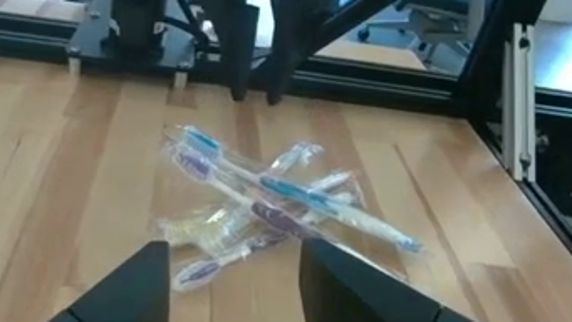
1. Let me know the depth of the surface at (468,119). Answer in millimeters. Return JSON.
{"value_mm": 617}
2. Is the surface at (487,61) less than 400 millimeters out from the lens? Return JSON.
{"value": false}
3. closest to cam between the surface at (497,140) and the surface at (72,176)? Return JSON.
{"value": "surface at (72,176)"}
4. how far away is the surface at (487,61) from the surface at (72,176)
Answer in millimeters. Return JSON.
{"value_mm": 422}
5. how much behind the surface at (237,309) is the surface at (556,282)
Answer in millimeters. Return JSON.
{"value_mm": 96}
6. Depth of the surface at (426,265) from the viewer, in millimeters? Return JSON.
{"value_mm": 396}
